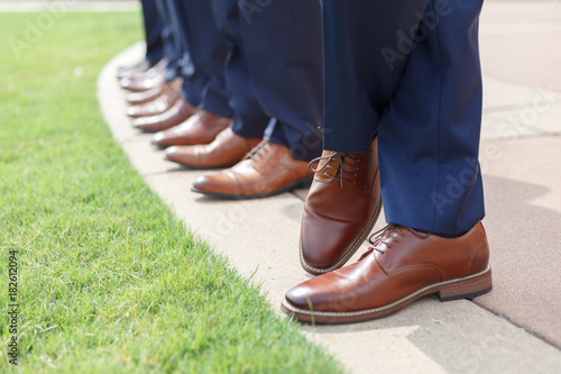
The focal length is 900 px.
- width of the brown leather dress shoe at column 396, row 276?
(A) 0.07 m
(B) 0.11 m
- B
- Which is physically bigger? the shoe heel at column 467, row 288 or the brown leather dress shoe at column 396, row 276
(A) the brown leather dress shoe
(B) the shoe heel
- A
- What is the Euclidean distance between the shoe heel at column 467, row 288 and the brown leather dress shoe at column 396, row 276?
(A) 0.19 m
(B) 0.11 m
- B
